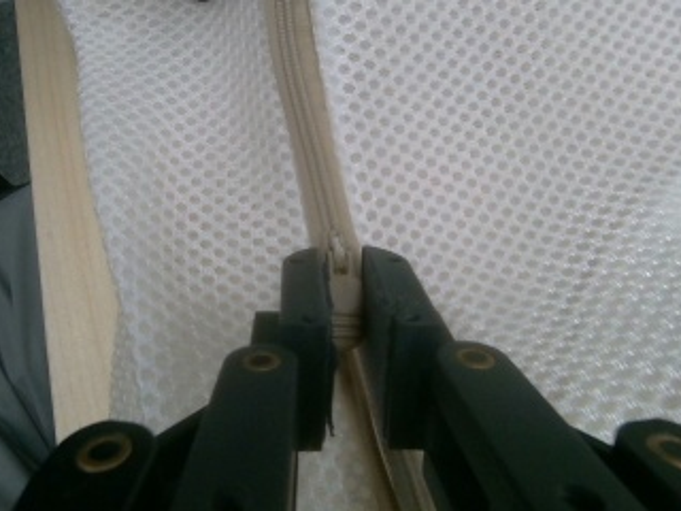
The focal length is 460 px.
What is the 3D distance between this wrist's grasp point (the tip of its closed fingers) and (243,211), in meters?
0.029

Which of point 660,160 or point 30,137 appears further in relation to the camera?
point 30,137

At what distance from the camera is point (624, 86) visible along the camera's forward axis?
130mm

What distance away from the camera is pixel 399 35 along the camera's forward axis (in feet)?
0.417

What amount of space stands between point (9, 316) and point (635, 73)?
24.4 centimetres

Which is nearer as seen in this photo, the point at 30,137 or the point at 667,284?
the point at 667,284

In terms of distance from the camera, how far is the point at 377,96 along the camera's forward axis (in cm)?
12.1

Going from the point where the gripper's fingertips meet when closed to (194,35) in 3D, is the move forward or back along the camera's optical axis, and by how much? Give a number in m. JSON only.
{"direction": "forward", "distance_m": 0.023}

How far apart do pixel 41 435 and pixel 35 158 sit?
0.117m

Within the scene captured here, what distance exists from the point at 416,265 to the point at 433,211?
0.58 inches

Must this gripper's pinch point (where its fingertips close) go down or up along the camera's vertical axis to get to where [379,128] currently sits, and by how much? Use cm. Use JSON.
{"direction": "up", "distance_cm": 3.9}

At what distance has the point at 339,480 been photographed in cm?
9.1

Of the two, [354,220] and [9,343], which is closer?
[354,220]

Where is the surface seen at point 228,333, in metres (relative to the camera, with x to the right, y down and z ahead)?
(-0.025, 0.017, 0.100)

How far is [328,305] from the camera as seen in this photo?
0.079 meters

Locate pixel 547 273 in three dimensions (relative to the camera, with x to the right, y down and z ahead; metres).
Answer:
(0.047, 0.004, 0.109)

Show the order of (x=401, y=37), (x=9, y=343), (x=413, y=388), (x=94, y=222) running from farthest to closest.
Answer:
(x=9, y=343), (x=94, y=222), (x=401, y=37), (x=413, y=388)

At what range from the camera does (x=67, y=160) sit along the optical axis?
156 millimetres

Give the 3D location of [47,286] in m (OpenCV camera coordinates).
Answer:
(-0.096, 0.010, 0.143)

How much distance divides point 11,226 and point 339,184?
177 millimetres

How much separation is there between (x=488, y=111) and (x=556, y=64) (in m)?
0.026

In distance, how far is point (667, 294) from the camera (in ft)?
0.342

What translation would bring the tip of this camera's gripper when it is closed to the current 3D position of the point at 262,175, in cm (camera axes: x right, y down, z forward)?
(-1.9, -2.7, 0.5)

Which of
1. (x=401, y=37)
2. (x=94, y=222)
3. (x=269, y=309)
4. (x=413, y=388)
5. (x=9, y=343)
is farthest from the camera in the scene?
(x=9, y=343)

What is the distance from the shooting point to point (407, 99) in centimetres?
12.3

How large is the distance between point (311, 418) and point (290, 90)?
0.273ft

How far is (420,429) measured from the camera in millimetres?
76
